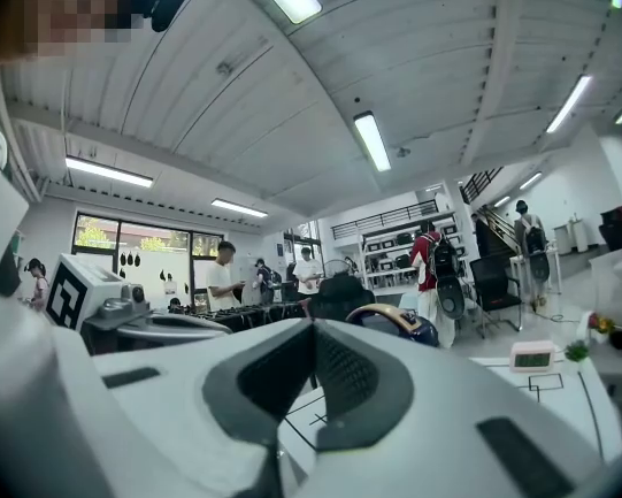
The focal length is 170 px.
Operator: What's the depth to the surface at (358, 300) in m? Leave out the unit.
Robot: 1.29
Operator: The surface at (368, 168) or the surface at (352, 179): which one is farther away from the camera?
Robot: surface at (352, 179)
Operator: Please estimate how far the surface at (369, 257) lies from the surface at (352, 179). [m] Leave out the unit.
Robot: 1.60
